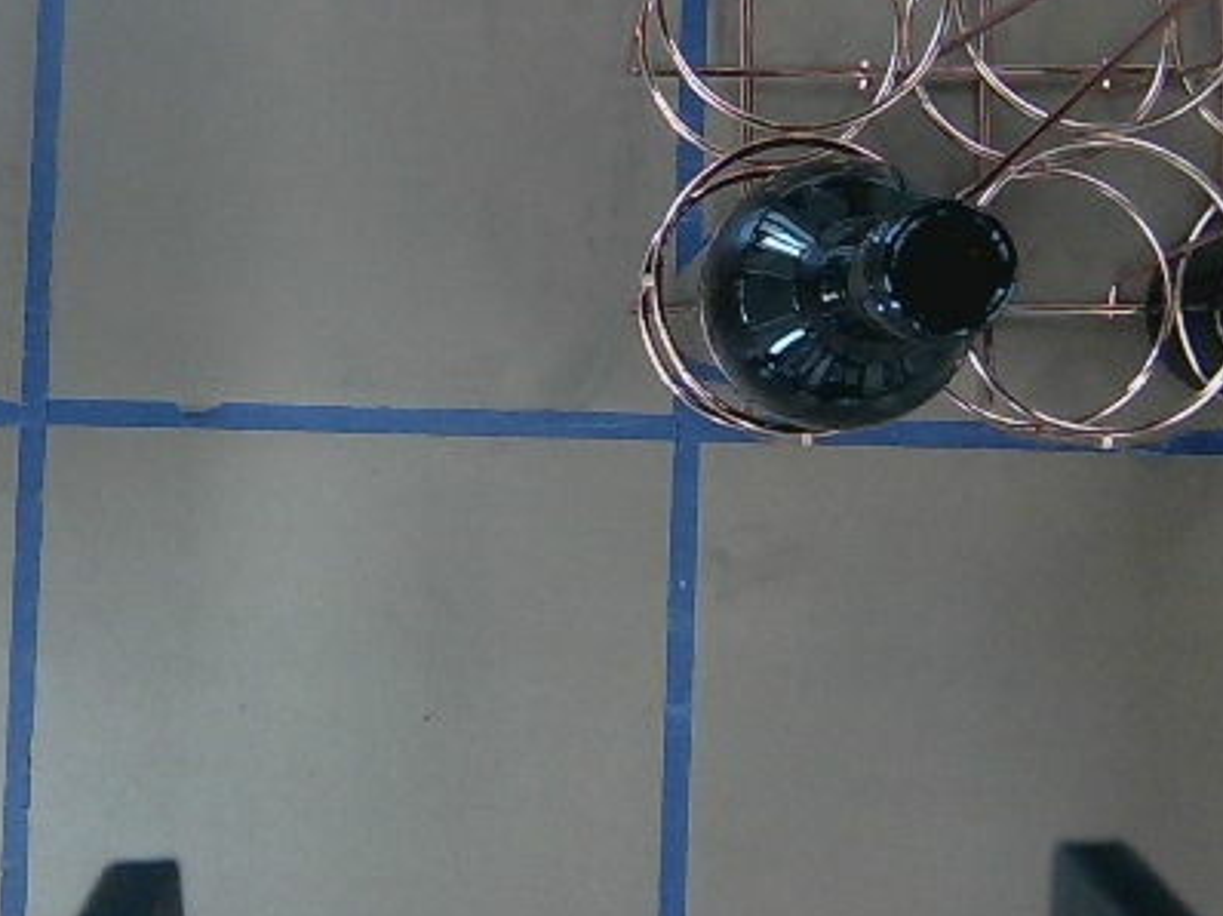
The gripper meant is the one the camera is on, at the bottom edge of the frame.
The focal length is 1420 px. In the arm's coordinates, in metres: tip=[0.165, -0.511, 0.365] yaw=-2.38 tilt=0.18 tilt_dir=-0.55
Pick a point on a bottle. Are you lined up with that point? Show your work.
Bottle: pixel (852, 284)
Where the gripper would land: (588, 599)
Offset right in the picture: about 0.055 m
Offset up in the picture: about 0.085 m
Picture right, in the arm's axes = (cos(yaw), sin(yaw)) = (cos(-2.38), sin(-2.38)) = (-0.724, -0.690)
Picture up, in the arm's axes = (-sin(yaw), cos(yaw)) = (0.690, -0.724)
Move = offset right * picture right + offset up * picture up = 0.055 * (-0.724, -0.690) + 0.085 * (0.690, -0.724) = (0.019, -0.099) m
New position = tip + move = (0.165, -0.511) + (0.019, -0.099) = (0.184, -0.610) m
Distance to move = sqrt(0.019^2 + (-0.099)^2) = 0.101 m
Lined up (within 0.02 m)? 0.101 >= 0.02, so no
